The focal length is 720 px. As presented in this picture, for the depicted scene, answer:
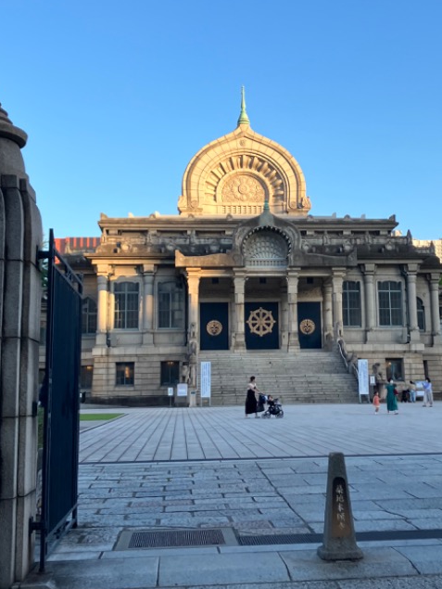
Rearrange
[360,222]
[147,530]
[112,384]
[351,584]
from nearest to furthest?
[351,584], [147,530], [112,384], [360,222]

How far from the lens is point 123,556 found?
5981 millimetres

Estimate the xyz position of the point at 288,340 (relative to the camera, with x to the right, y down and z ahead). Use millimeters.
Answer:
(4087, 2781, 43225)

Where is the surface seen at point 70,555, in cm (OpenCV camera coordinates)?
(-124, 216, 616)

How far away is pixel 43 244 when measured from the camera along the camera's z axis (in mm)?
6156

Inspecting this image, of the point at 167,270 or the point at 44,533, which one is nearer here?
the point at 44,533

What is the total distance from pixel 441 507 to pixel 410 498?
69cm

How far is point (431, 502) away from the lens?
8.26m

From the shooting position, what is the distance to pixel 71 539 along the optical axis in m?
6.81

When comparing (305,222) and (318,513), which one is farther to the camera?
(305,222)

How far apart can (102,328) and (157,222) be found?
11638mm

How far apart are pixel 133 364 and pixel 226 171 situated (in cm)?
2390

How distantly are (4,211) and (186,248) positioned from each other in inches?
1682

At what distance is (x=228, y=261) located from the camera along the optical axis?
43539 mm

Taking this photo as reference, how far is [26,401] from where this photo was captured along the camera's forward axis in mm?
5529

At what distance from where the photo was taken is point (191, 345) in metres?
41.8

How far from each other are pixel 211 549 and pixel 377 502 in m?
2.95

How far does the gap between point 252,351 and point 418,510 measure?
36.0m

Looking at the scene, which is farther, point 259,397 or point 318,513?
point 259,397

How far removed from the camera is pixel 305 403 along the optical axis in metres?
37.1

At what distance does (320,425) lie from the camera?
2188cm

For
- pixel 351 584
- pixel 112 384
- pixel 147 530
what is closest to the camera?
pixel 351 584

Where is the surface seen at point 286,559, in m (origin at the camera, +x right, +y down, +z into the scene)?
(0.51, 2.05, 5.60)
